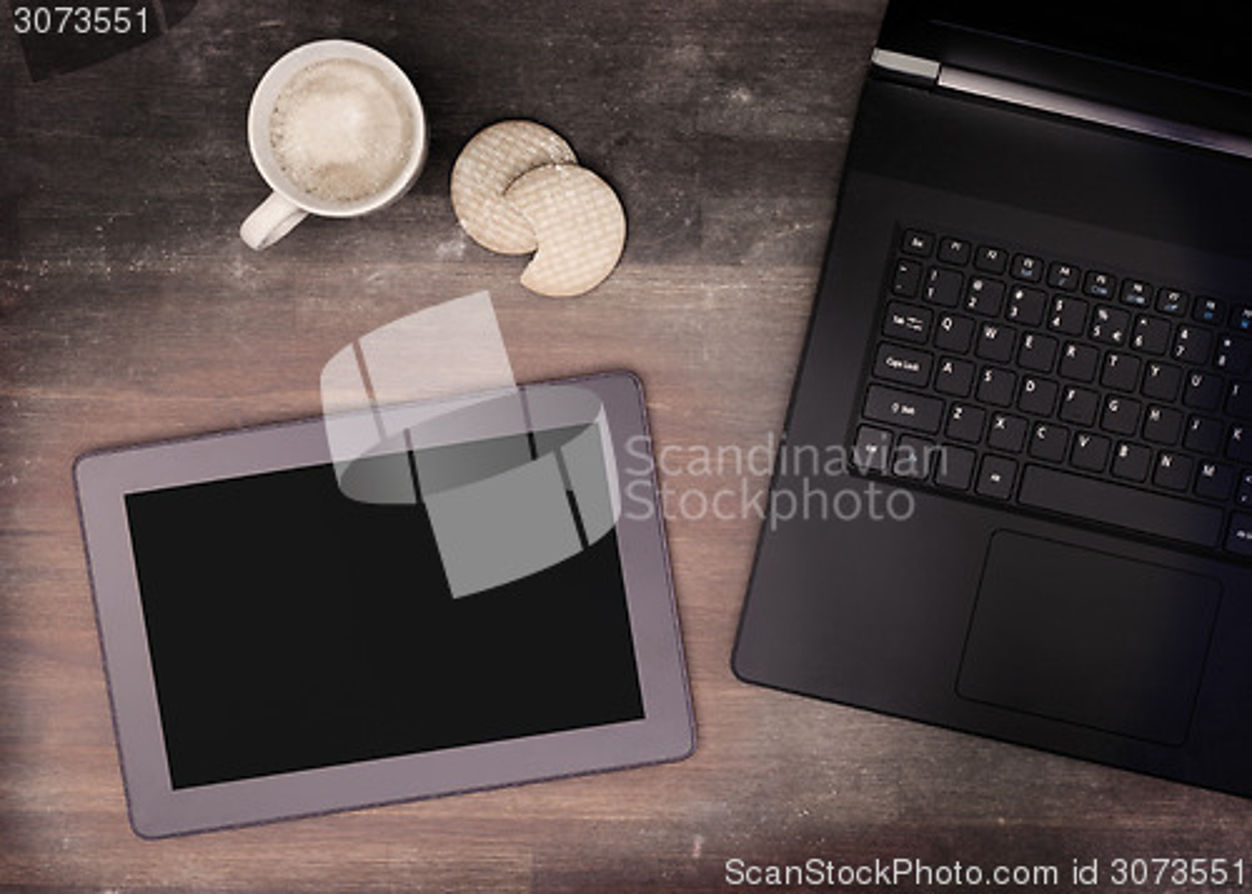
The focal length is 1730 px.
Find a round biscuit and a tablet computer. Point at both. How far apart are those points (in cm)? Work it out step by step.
Round biscuit: at (569, 229), depth ≈ 78.3 cm
Tablet computer: at (386, 604), depth ≈ 78.7 cm
Gap across the image ≈ 19.0 cm
Depth gap = 78.7 - 78.3 = 0.4 cm
Distance = √(gap across the image² + depth gap²) = √(19.0² + 0.4²) = 19.0 cm
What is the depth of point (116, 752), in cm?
80.9
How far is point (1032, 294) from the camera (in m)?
0.76
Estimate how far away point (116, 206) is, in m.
0.81
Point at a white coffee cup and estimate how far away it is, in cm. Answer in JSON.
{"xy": [331, 136], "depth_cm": 77.1}
